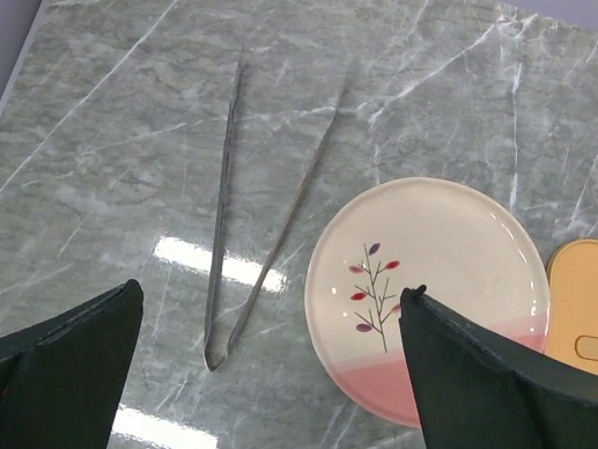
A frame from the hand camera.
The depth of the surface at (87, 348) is 10.8 centimeters.
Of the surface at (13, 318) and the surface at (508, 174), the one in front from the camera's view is the surface at (13, 318).
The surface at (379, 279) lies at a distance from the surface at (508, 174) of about 15.8 centimeters.
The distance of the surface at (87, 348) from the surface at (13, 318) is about 32.1 centimeters.
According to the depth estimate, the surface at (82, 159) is 39.4 centimeters from the camera.
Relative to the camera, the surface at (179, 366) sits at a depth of 36.8 centimeters.
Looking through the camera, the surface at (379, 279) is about 38.6 centimeters away.
